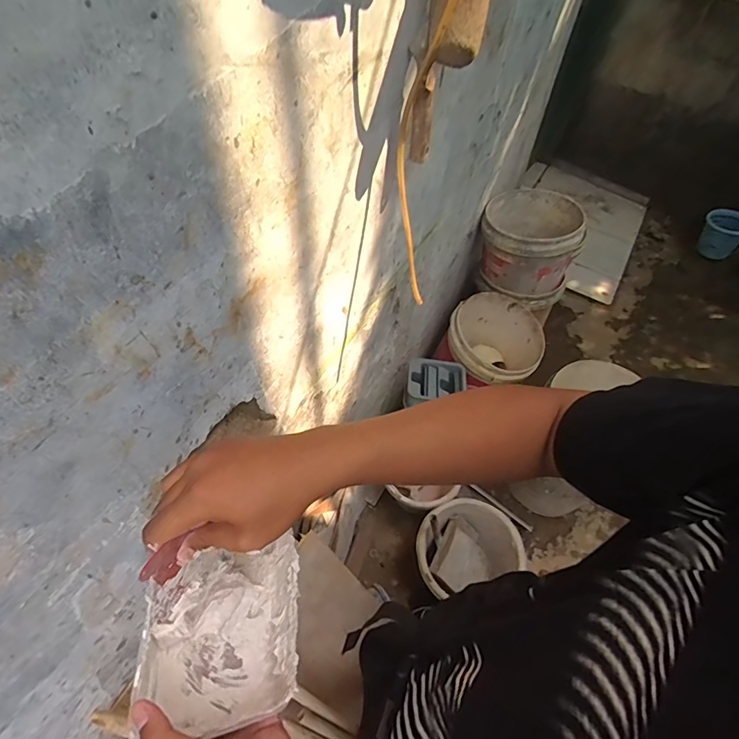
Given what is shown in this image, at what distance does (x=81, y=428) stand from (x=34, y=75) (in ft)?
0.902

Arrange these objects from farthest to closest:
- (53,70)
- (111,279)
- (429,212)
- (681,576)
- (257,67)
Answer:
(429,212), (257,67), (111,279), (53,70), (681,576)

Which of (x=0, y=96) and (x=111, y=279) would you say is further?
(x=111, y=279)

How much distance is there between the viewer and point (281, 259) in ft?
1.887

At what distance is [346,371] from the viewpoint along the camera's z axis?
1.016 metres

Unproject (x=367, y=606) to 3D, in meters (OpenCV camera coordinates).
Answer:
(-0.004, 0.560, 1.064)

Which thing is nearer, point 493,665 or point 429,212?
point 493,665

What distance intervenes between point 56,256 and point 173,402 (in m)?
0.227

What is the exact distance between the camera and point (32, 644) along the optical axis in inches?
18.79

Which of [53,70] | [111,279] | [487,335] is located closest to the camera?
[53,70]

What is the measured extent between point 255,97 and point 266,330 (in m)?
0.290

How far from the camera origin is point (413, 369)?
1453 millimetres

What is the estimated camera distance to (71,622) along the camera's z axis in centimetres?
52.4

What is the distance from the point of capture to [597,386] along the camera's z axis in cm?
134.4

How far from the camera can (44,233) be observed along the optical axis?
300 millimetres

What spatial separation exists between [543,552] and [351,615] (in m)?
0.763

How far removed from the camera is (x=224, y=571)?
1.288 ft

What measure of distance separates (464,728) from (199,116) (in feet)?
1.942

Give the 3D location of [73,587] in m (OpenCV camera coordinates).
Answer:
(-0.327, 0.240, 0.496)

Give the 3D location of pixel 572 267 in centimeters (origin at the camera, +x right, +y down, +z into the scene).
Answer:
(110.9, -55.7, 245.3)

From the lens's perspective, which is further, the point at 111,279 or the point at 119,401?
the point at 119,401

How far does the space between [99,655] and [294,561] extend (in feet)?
1.352

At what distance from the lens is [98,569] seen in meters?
0.521
